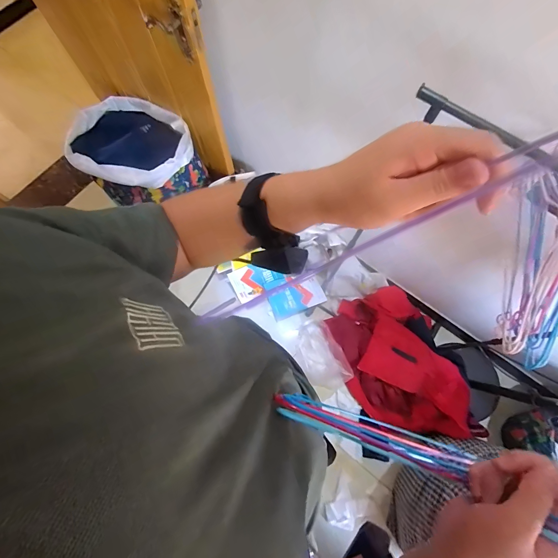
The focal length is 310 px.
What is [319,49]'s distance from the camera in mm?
1262

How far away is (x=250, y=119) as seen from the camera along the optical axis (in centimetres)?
155.0

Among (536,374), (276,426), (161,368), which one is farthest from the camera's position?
(536,374)

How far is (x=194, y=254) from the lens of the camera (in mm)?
413

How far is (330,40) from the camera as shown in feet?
4.063

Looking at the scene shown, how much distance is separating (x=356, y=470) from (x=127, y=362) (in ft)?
4.913

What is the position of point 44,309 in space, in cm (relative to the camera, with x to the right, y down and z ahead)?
(-15.3, 2.0, 20.2)

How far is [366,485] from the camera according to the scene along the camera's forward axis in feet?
4.435

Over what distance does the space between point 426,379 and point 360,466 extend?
503 mm

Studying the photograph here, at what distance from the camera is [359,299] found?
5.050 ft

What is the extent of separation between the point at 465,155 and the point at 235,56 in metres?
1.438

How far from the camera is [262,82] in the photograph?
142.3 centimetres

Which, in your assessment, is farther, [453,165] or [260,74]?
[260,74]

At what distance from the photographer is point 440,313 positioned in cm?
139.4

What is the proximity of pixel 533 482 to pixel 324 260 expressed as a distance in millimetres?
1328

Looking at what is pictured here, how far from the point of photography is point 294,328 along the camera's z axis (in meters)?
1.518

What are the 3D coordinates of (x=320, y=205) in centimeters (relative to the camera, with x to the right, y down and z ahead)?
(3.7, -6.6, 28.0)

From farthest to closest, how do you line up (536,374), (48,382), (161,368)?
(536,374)
(161,368)
(48,382)

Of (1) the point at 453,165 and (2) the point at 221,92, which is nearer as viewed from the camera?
(1) the point at 453,165

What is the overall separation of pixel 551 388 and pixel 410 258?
0.767 m

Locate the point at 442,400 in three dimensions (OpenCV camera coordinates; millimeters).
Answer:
(650, 484, 1238)

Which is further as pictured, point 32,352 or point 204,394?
point 204,394

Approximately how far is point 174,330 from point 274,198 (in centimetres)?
15.9
